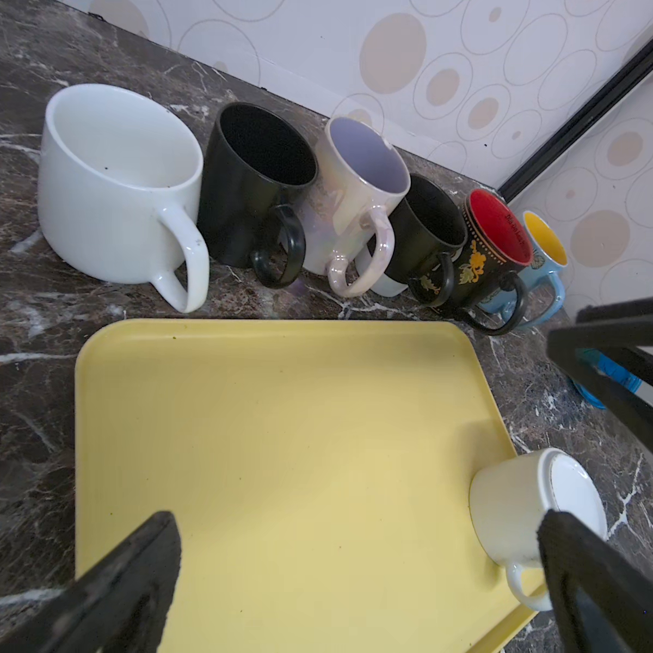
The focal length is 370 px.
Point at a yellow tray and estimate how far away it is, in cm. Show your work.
Location: (309, 438)
Edges: (75, 486), (469, 486)
Span in the image = 469 - 75 = 394 px
Actual span ~ 30.4 cm
Depth = focal length * actual span / span in the image = 370 * 30.4 / 394 = 28.5 cm
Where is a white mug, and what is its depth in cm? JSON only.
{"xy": [121, 157], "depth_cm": 26.1}
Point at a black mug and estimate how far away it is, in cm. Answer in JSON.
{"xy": [241, 198], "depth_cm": 26.6}
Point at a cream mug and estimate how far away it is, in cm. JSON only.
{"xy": [361, 186], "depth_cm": 29.0}
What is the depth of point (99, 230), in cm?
22.1
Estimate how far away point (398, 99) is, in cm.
60.8
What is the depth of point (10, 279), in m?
0.229
